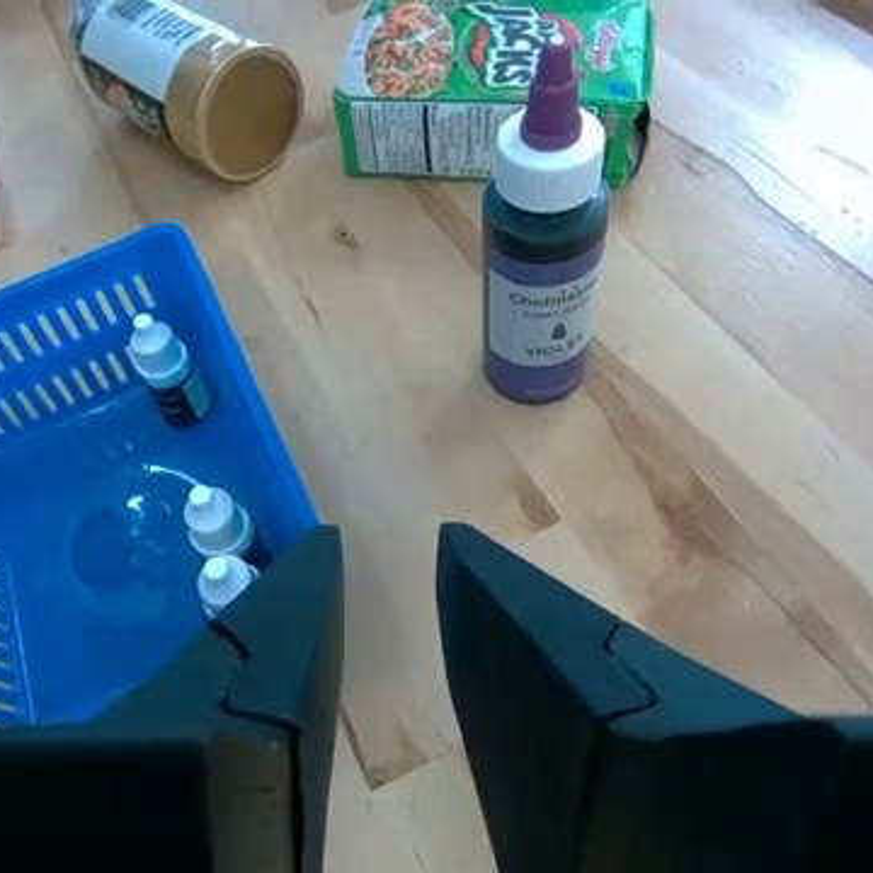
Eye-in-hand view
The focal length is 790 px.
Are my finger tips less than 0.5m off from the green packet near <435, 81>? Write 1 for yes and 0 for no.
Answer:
1
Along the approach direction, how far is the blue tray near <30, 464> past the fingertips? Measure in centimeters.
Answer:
Still 16.9cm.
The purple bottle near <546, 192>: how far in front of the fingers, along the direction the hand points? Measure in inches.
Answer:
4.5in along the approach axis.
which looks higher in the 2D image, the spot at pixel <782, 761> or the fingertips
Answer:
In the 2D image, the fingertips appear higher than the spot at pixel <782, 761>.
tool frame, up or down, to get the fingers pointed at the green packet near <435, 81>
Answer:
Move up.
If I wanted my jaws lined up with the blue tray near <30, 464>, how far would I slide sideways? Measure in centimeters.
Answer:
Close to 12.0cm left.
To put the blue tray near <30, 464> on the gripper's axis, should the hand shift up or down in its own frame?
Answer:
Move down.
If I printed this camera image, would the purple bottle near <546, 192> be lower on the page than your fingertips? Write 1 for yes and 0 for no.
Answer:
0.
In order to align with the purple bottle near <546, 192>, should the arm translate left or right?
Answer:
From what I can see, right.
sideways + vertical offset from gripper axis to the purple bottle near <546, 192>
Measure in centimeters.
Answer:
It's 4.4cm right and 4.2cm up.
